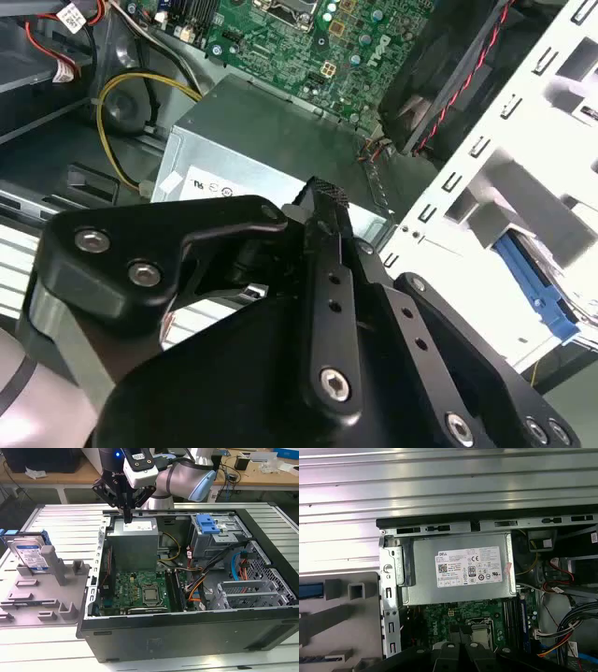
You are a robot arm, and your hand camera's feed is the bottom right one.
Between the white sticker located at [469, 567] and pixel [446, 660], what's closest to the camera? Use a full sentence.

The white sticker located at [469, 567] and pixel [446, 660] differ in depth, and the closer of them is pixel [446, 660].

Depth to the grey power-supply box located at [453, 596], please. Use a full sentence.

Looking through the camera, the grey power-supply box located at [453, 596] is about 0.218 m away.

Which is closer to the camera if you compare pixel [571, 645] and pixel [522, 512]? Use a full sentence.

Between pixel [571, 645] and pixel [522, 512], the one that comes first in depth is pixel [522, 512].

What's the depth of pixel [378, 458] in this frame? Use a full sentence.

Pixel [378, 458] sits 0.383 m from the camera.

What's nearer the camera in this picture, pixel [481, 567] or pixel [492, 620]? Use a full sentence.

Depth-wise, of pixel [481, 567] and pixel [492, 620], the nearer is pixel [481, 567].

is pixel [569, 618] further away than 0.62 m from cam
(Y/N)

N.

